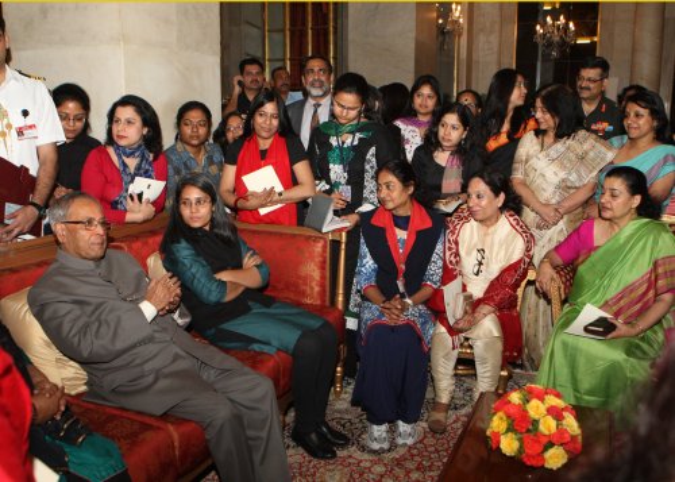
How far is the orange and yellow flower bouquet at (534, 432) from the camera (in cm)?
204.1
